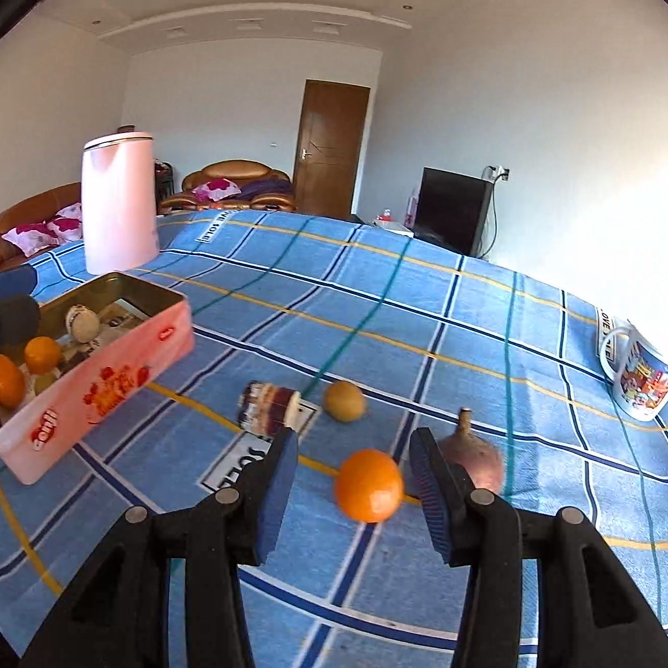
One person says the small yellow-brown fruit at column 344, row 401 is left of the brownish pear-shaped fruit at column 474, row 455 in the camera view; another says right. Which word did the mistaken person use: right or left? right
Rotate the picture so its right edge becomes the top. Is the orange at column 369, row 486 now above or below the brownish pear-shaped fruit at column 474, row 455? below
